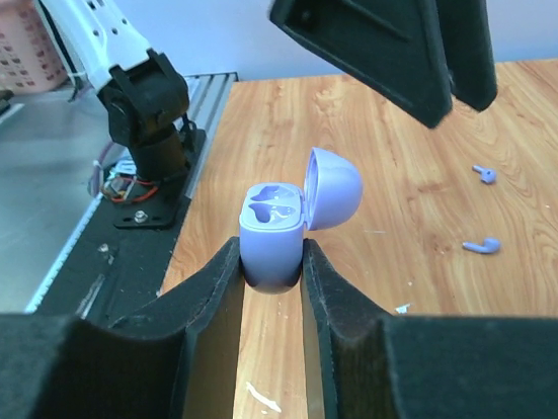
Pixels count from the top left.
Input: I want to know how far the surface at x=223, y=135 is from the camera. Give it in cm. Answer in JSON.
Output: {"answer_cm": 58.6}
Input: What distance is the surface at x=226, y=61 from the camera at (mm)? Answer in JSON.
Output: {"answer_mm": 733}
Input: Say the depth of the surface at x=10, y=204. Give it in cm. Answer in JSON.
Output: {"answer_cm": 51.9}
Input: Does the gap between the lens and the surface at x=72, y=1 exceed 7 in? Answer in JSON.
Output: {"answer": true}
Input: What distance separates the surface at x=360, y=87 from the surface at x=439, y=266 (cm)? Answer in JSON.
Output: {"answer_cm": 37.9}
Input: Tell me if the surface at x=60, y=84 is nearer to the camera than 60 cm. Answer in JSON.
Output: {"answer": false}
